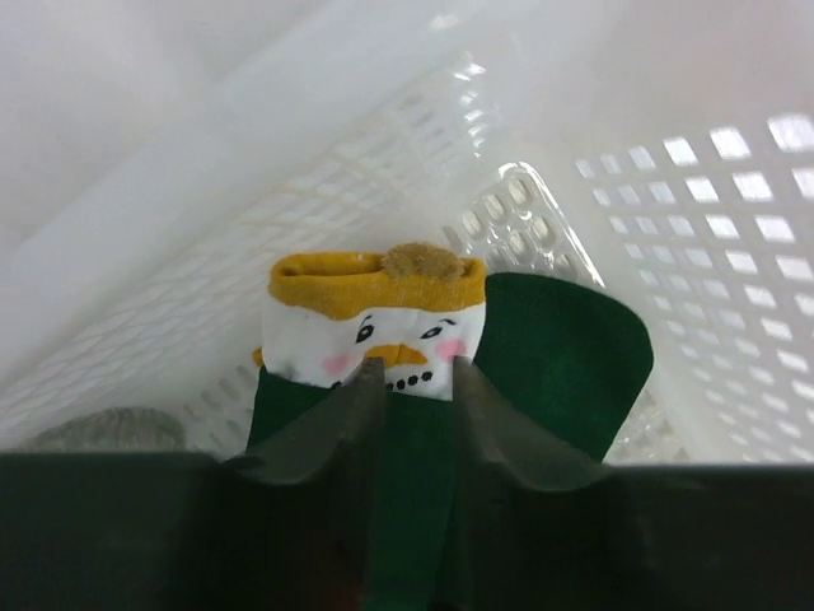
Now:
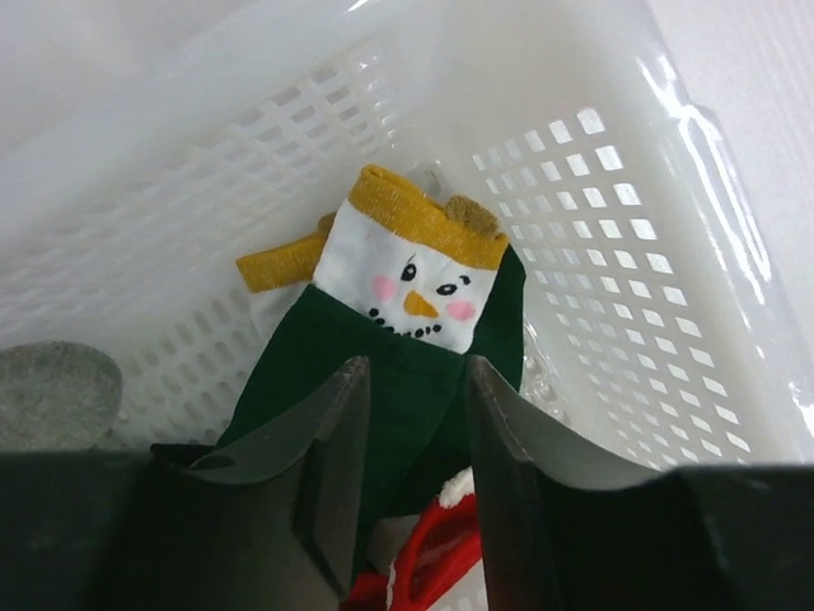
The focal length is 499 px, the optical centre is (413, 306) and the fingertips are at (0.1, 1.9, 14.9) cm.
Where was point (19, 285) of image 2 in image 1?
[60, 374]
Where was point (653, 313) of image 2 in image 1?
out of view
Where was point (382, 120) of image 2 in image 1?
[470, 130]
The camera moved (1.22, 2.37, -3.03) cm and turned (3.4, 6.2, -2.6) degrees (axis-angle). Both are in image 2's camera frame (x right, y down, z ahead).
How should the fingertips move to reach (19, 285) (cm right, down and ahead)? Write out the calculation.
In image 1: (60, 374)
Lens distortion: small
Without the rotation = (60, 374) rotated by (-3.4, -6.2, 2.6) degrees = (-36, 393)
Shift in y = 393 - 285 = 108 px
Pixels from centre = 393 - 306 = 87 px
Depth = (focal length × move down - pixels from centre × move ahead) / shift = (499 × 2.37 - 87 × (-3.03)) / 108 = (1182.63 - (-263.61)) / 108 = 1446.24 / 108 = 13.4 cm
Right of the camera ≈ -10.8 cm
Down from the camera ≈ -0.6 cm
From the fingertips = (right, down, depth) - fingertips = (-10.8, -0.6, 13.4) - (0.1, 1.9, 14.9) = (-10.9, -2.5, -1.5) cm
Is that point where the fingertips would close? no
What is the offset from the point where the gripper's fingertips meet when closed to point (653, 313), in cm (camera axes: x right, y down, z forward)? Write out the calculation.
In image 1: out of view, so can't triangulate
Estimated depth ≈ 14.7 cm
Right of the camera = (x - centre x) × depth / focal length = (653 - 413) × 14.7 / 499 = 7.1 cm
Down from the camera = (y - centre y) × depth / focal length = (313 - 306) × 14.7 / 499 = 0.2 cm
From the fingertips = (right, down, depth) - fingertips = (7.1, 0.2, 14.7) - (0.1, 1.9, 14.9) = (7.0, -1.7, -0.2) cm
Is that point where the fingertips would close? no
